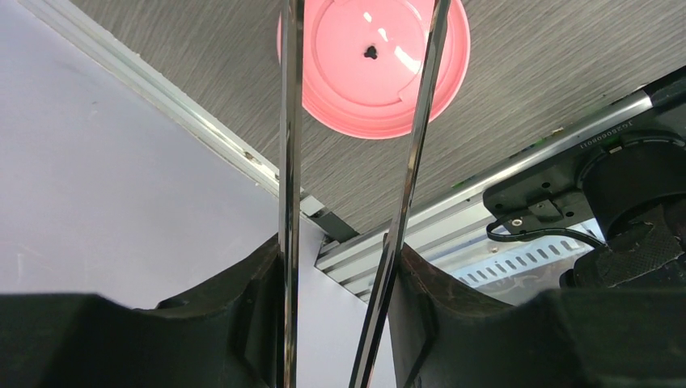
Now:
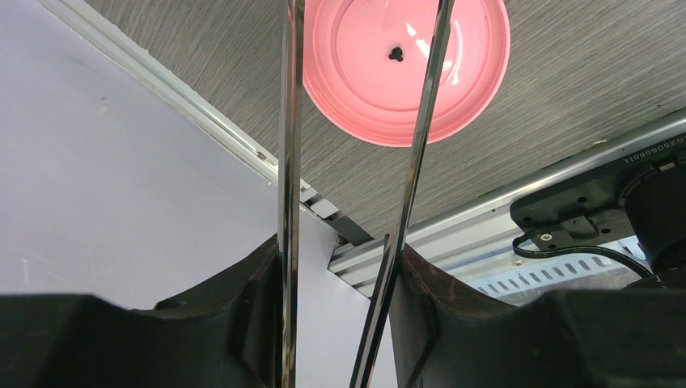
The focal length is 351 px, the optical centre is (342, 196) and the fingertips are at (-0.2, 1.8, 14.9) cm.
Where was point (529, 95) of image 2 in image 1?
[492, 88]
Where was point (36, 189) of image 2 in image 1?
[31, 188]
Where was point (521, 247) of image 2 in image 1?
[494, 232]
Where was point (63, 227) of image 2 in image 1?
[57, 225]
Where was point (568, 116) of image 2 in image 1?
[527, 107]
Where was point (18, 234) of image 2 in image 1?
[12, 230]
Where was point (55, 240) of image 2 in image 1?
[49, 237]
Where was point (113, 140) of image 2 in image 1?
[105, 142]
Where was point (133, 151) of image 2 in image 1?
[124, 153]
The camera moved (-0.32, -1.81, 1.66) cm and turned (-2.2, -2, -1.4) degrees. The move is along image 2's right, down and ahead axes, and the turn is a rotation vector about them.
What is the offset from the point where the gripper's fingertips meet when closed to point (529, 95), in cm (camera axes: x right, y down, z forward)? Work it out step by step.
In image 1: (492, 88)
Lens distortion: small
Without the rotation = (492, 88) rotated by (2.2, 2, 1.4) degrees = (512, 75)
Disparity in y = 75 - 95 = -20 px
Pixels from centre = 75 - 196 = -121 px
Depth = (focal length * move down - pixels from centre * move ahead) / disparity = (351 * (-1.81) - (-121) * 1.66) / (-20) = (-635.31 - (-200.86)) / (-20) = -434.45 / (-20) = 21.7 cm
Right of the camera = (x - centre x) * depth / focal length = (529 - 342) * 21.7 / 351 = 11.6 cm
Down from the camera = (y - centre y) * depth / focal length = (95 - 196) * 21.7 / 351 = -6.2 cm
Offset = (right, down, depth) - fingertips = (11.6, -6.2, 21.7) - (-0.2, 1.8, 14.9) = (11.8, -8.0, 6.8) cm
Would closing now pinch that exact spot? no
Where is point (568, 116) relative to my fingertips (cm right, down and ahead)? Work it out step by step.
In image 1: (527, 107)
Lens distortion: small
Without the rotation = (527, 107) rotated by (2.2, 2, 1.4) degrees = (547, 95)
Disparity in x = 547 - 568 = -21 px
Pixels from centre = 547 - 342 = 205 px
Depth = (focal length * move right - pixels from centre * move ahead) / disparity = (351 * (-0.32) - 205 * 1.66) / (-21) = (-112.32 - 340.3) / (-21) = -452.62 / (-21) = 21.6 cm
Right of the camera: about 14.1 cm
Down from the camera: about -4.9 cm
Offset = (right, down, depth) - fingertips = (14.1, -4.9, 21.6) - (-0.2, 1.8, 14.9) = (14.3, -6.7, 6.7) cm
Would closing now pinch that exact spot? no
